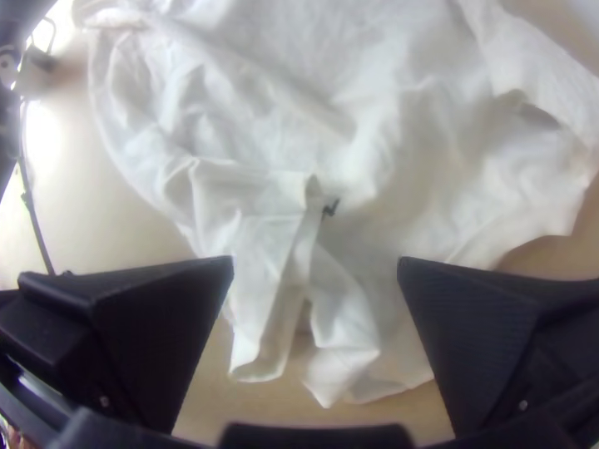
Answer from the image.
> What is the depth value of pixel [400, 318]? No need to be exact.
0.19 m
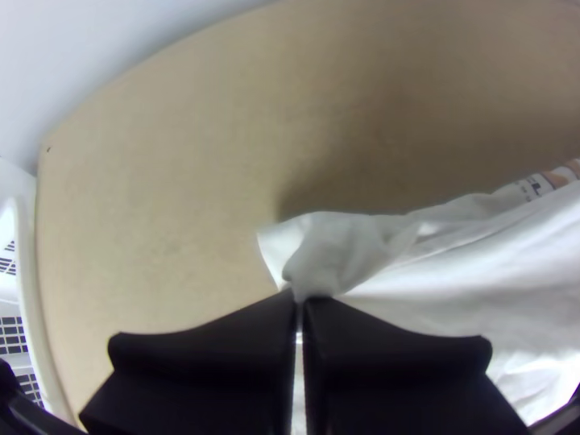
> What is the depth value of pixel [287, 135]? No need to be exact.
0.16 m
